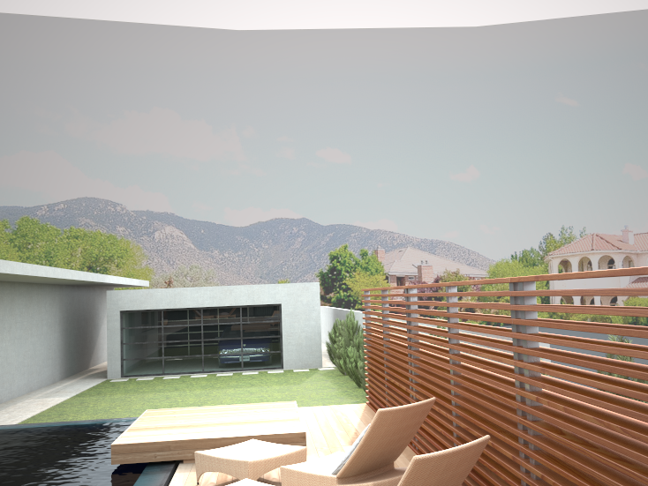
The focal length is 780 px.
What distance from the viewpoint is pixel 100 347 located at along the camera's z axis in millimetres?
31486

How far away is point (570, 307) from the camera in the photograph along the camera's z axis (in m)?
3.88

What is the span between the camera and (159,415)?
395 inches

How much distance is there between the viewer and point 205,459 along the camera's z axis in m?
7.18

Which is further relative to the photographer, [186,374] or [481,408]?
[186,374]

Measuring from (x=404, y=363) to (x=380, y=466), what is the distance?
239 centimetres

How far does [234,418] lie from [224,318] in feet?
53.3

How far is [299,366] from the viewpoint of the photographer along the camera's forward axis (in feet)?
83.8

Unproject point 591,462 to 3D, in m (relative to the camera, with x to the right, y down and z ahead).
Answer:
(1.33, 1.09, 3.86)

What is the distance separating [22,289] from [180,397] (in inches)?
227

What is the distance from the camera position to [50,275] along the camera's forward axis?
18.7 meters

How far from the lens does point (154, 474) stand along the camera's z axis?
784 centimetres

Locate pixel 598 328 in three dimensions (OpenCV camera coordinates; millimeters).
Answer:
(1267, 397, 3570)

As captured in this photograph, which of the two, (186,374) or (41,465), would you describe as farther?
(186,374)

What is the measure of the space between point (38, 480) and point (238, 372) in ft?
57.7

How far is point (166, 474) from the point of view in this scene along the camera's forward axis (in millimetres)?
7767

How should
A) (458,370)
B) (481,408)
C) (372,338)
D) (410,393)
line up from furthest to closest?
(372,338)
(410,393)
(458,370)
(481,408)

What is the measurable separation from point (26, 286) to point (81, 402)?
4528 millimetres

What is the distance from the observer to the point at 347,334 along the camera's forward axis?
2110 centimetres

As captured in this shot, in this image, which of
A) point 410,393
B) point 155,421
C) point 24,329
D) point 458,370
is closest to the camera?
point 458,370

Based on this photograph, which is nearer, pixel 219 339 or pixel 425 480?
pixel 425 480

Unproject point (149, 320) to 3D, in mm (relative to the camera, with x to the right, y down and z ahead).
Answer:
(-5587, 2494, 25430)

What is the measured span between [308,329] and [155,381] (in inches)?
201
